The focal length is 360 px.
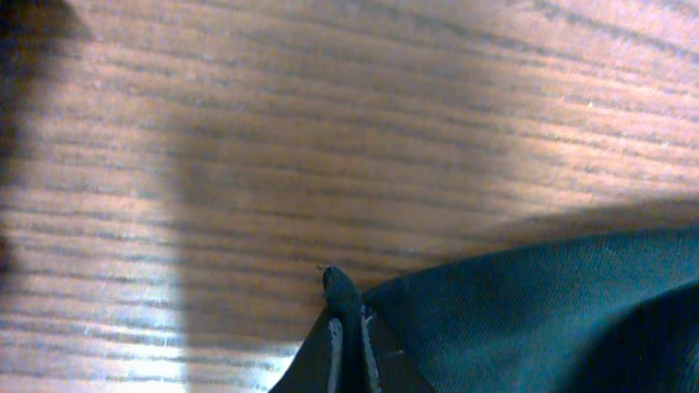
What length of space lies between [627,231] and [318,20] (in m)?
0.11

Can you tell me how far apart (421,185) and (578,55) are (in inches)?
2.35

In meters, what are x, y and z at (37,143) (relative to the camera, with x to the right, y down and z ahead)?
(-0.077, -0.013, 0.086)

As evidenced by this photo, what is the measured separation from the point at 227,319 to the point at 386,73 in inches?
3.10

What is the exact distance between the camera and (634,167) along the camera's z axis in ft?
0.35

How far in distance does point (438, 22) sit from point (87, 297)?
117 millimetres

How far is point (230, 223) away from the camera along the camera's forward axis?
9.3 cm

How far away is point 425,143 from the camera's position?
9.8cm

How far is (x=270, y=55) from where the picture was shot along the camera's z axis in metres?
0.09

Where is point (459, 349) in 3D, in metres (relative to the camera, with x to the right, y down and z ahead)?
(0.030, 0.043, 0.100)

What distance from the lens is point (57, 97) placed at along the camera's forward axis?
86 mm

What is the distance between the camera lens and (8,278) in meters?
0.09

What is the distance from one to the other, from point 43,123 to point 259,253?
0.06m

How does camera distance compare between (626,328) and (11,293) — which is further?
(626,328)

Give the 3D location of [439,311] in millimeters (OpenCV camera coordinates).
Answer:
(24, 32, 100)

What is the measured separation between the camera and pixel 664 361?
10.8cm

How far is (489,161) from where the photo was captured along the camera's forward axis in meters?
0.10

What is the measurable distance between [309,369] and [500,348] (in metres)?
0.07

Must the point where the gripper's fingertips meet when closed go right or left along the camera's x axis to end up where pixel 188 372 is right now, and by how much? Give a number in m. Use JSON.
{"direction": "left", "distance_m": 0.043}

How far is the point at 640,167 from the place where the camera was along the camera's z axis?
107mm

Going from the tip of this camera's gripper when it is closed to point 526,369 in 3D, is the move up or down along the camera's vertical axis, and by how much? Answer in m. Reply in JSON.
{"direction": "down", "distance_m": 0.019}

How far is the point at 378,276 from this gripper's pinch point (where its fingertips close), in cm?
1.5

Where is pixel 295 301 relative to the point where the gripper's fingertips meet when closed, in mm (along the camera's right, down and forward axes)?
(-15, -5, 2)
